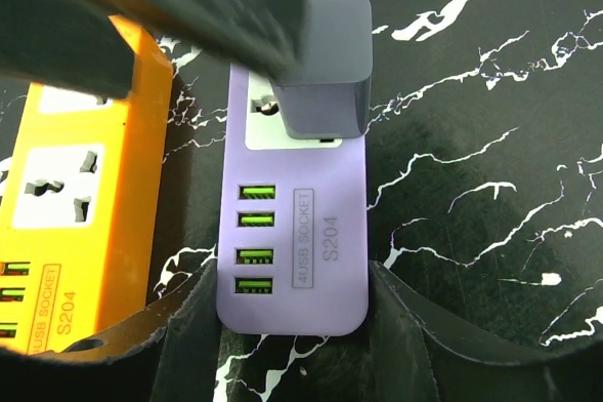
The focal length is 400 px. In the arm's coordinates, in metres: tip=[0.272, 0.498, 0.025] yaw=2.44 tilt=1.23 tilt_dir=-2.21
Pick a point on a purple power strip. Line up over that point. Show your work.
Purple power strip: at (317, 275)
Going straight down, the gripper lands at: (295, 271)
Error right in the image ≈ 0.011 m
Error up in the image ≈ -0.007 m
Image right, in the arm's axes = (cos(yaw), sin(yaw)) = (cos(2.44), sin(2.44)) = (-0.764, 0.645)
Image up, in the arm's axes = (-sin(yaw), cos(yaw)) = (-0.645, -0.764)
Move = error right × image right + error up × image up = 0.011 × (-0.764, 0.645) + (-0.007) × (-0.645, -0.764) = (-0.004, 0.012) m
New position = tip + move = (0.272, 0.498) + (-0.004, 0.012) = (0.268, 0.510) m
Distance to move = √((-0.004)² + 0.012²) = 0.013 m
Lined up before the move (within 0.02 m)? 0.013 < 0.02, so yes
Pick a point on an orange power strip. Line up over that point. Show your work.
Orange power strip: at (67, 268)
Going straight down, the gripper lands at: (295, 271)
Error right in the image ≈ -0.080 m
Error up in the image ≈ 0.000 m
Image right, in the arm's axes = (cos(yaw), sin(yaw)) = (cos(2.44), sin(2.44)) = (-0.764, 0.645)
Image up, in the arm's axes = (-sin(yaw), cos(yaw)) = (-0.645, -0.764)
Move = error right × image right + error up × image up = -0.080 × (-0.764, 0.645) + 0.000 × (-0.645, -0.764) = (0.061, -0.052) m
New position = tip + move = (0.272, 0.498) + (0.061, -0.052) = (0.333, 0.446) m
Distance to move = √(0.061² + (-0.052)²) = 0.080 m
Lined up before the move (within 0.02 m)? 0.080 ≥ 0.02, so no
